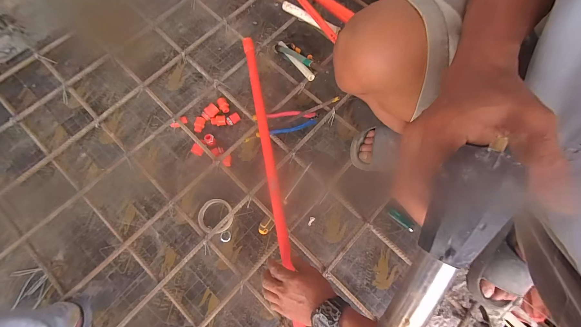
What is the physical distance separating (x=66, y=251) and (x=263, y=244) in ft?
1.674

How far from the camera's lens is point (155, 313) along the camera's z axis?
617mm

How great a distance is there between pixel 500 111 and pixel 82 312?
795mm

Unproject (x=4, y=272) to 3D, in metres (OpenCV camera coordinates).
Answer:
(-0.738, 0.281, 0.645)

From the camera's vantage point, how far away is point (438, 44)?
0.870ft

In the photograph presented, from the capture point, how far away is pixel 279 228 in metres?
0.576

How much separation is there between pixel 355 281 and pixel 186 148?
0.592 m

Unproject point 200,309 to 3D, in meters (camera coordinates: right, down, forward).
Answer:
(-0.223, 0.360, 0.618)

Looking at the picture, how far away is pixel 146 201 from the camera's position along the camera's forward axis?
686 mm

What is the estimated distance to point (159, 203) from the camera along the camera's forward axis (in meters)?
0.693

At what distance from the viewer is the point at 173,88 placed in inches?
30.75

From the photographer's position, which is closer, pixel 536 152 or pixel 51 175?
pixel 536 152

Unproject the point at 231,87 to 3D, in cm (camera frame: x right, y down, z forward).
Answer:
(-19.3, -24.6, 81.2)

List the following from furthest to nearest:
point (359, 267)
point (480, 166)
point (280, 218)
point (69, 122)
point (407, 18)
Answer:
point (69, 122) > point (359, 267) > point (280, 218) > point (407, 18) > point (480, 166)

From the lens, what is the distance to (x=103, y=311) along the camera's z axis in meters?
0.618

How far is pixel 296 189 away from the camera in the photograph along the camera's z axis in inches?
27.12

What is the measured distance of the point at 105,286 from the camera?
637mm

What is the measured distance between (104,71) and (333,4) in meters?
0.731

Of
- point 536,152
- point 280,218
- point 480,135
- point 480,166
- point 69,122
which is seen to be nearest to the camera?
point 480,166

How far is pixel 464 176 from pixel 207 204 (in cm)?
63.7

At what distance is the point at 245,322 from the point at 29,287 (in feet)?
1.783

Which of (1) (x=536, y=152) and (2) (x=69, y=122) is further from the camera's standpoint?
(2) (x=69, y=122)

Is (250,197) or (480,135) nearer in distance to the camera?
(480,135)
